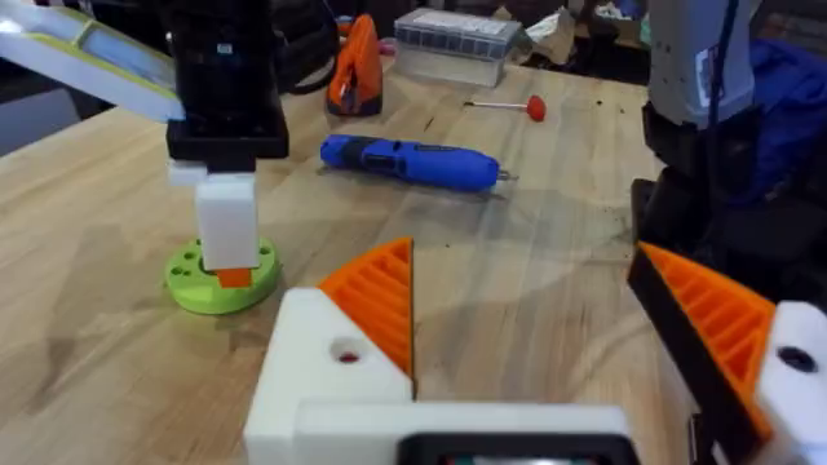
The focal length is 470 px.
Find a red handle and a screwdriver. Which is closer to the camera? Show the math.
Red handle: pixel (536, 109), depth ≈ 71.0 cm
Screwdriver: pixel (407, 163), depth ≈ 52.1 cm
Compare the depths: 52.1 < 71.0
Answer: screwdriver
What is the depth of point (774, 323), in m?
0.153
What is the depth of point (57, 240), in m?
0.428
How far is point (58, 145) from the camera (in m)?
0.566
